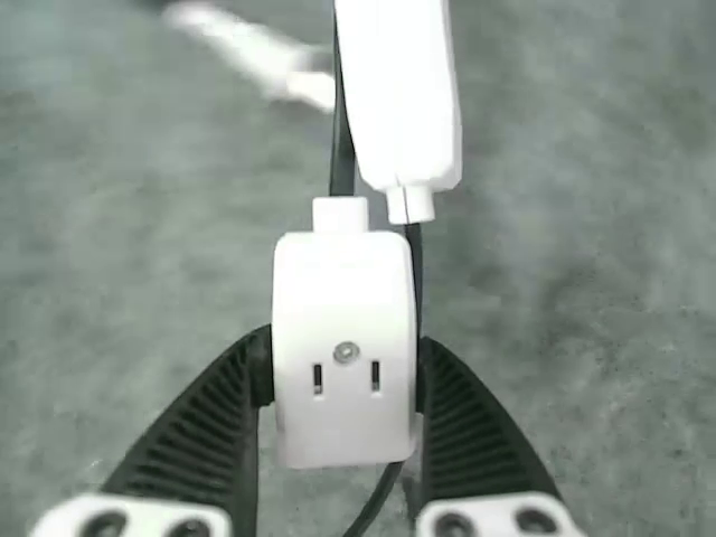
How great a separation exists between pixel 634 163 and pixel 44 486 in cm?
22.3

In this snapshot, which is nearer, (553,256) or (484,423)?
(484,423)

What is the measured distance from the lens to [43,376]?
169mm

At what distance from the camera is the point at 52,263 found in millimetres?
165

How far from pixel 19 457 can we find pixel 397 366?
0.466ft

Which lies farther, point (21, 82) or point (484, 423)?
point (21, 82)

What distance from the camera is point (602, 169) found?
0.16 metres

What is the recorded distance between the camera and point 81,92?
0.16 m

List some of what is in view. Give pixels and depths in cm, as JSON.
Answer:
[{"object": "white outlet socket", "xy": [346, 380], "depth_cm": 11.4}]

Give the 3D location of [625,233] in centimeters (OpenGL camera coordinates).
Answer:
(8.9, 1.0, -16.7)

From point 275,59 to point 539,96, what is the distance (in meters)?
0.08

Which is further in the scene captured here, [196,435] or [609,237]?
[609,237]

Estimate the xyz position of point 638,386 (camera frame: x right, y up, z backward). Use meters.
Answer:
(0.096, -0.042, -0.172)

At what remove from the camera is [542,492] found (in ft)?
0.26

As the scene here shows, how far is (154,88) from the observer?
16.0 centimetres

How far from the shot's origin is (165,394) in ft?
0.56

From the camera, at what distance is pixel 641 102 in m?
0.16
